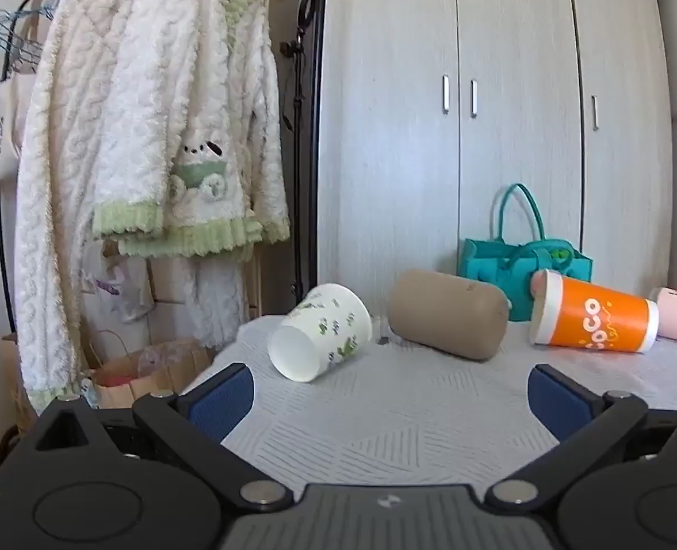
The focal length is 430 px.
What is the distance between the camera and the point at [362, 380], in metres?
Its depth is about 0.354 metres.

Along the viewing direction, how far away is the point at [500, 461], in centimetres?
I'd estimate 22.4 centimetres.

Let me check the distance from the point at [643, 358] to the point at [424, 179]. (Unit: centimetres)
Best guess: 72.5 centimetres.

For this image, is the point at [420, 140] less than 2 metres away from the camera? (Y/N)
Y

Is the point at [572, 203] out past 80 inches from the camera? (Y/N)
N

